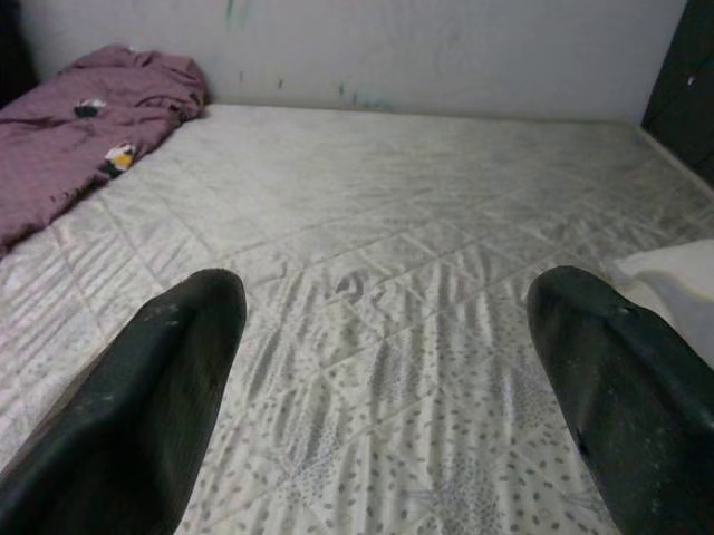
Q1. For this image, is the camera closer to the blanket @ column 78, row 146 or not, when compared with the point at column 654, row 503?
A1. No.

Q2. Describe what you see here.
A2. Two dark gripper fingers reach over a pale, patterned quilted cover, with a crumpled purple cloth at the left and a light wall behind.

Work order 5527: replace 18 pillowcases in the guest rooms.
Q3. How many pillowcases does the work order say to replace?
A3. The work order says to replace 18 pillowcases.

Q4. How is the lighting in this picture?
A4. The lighting is rather dim, with the edges and corners looking darker.

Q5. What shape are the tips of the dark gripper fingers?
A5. Rounded and blunt

